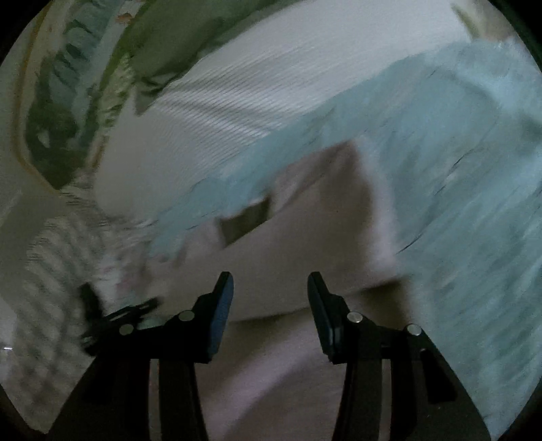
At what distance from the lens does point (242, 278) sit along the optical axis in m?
0.29

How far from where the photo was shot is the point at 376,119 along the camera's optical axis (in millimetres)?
264

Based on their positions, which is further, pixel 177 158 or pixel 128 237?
pixel 128 237

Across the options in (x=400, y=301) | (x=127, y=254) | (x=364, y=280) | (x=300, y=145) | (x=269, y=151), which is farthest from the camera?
(x=127, y=254)

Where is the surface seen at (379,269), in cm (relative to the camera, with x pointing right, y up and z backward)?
(9.1, -3.8, -15.0)

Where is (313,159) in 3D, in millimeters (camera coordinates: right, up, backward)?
(69, 96, -302)

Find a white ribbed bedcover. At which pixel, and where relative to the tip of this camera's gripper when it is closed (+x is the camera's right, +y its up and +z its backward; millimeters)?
[216,112], offset (-128, 307, -325)

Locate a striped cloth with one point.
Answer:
(58, 257)

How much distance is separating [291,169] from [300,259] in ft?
0.52

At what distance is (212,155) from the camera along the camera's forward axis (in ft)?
1.77

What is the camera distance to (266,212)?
13.80 inches

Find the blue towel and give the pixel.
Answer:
(458, 170)

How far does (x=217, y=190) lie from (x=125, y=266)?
51.4 cm

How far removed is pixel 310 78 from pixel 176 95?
329mm

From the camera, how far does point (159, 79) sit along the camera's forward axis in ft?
1.25

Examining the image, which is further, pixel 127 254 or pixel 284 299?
pixel 127 254

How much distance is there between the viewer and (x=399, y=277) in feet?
0.45

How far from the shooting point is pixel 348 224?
8.19 inches

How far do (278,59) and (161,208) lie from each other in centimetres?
61.7

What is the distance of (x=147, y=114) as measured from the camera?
1.478ft
